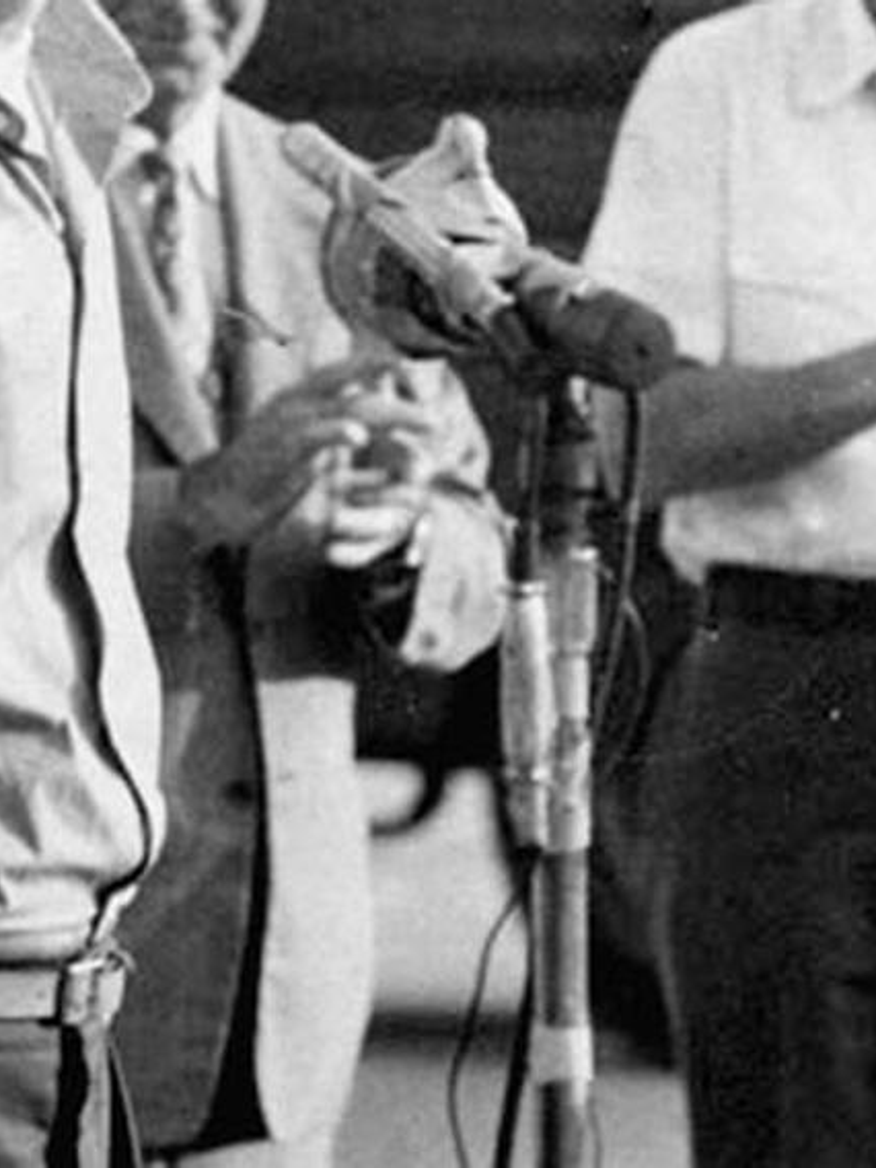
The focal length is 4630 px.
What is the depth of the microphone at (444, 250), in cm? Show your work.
Opposite edges: (285, 130), (672, 366)
Actual span across the line of sight ≈ 28.4 cm
Apparent span = √((672 − 285)² + (366 − 130)²) = 453 px
Depth = focal length × actual span ÷ apparent span = 4630 × 28.4 ÷ 453 = 290.3 cm
